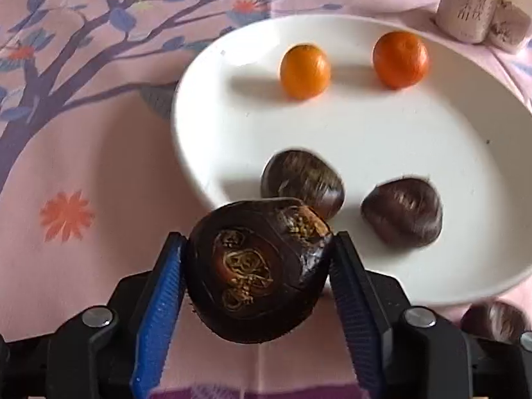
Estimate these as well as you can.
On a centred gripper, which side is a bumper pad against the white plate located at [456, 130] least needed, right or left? left
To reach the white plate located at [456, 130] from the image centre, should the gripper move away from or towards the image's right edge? towards
